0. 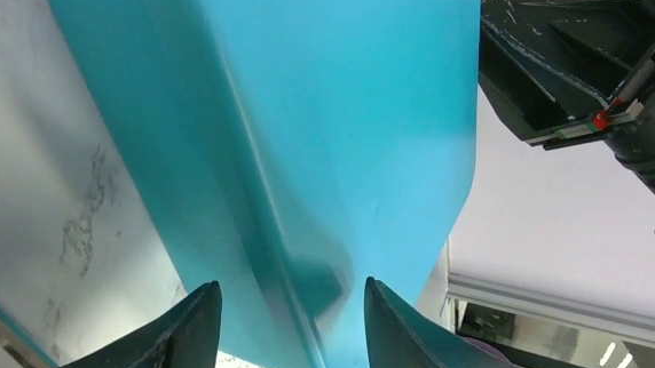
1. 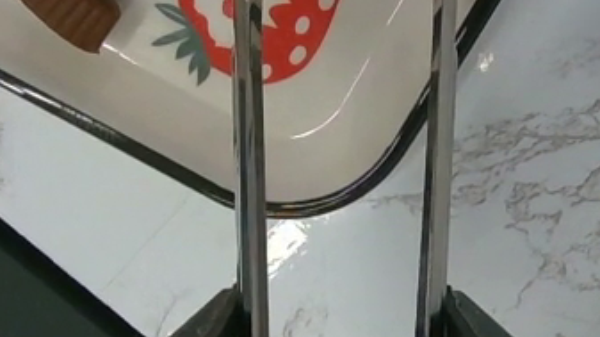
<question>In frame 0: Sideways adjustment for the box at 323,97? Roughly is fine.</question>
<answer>Estimate: 1 cm to the right.</answer>
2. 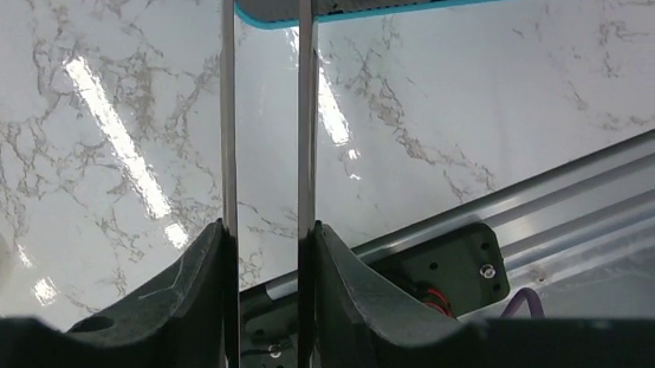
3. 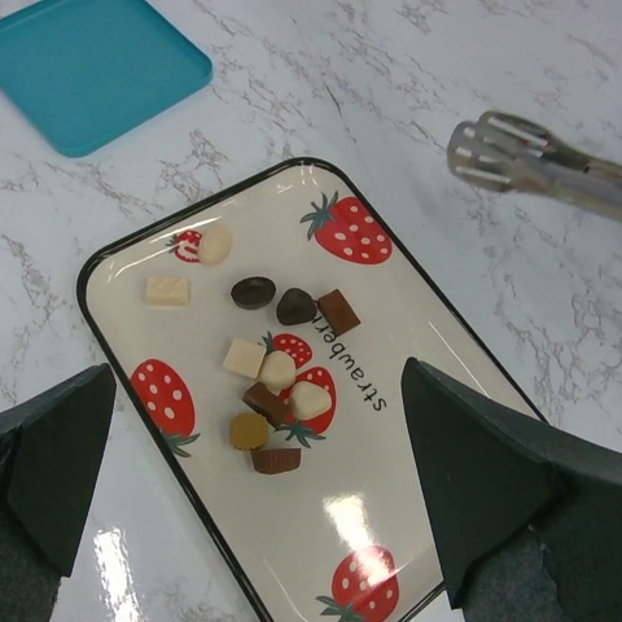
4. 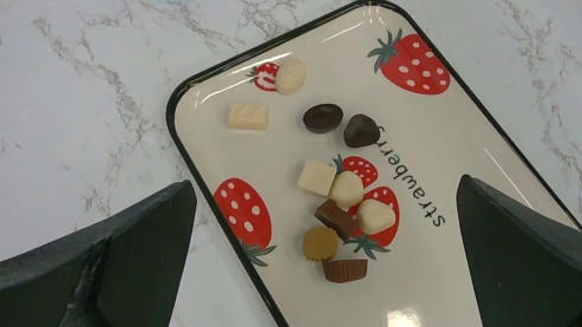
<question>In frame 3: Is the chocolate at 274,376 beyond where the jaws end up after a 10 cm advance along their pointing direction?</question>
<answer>yes</answer>
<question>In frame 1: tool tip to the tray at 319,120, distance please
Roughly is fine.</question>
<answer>I'd put it at 9 cm.</answer>
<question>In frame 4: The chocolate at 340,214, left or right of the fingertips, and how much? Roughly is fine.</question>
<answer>It's 1 cm to the right.</answer>
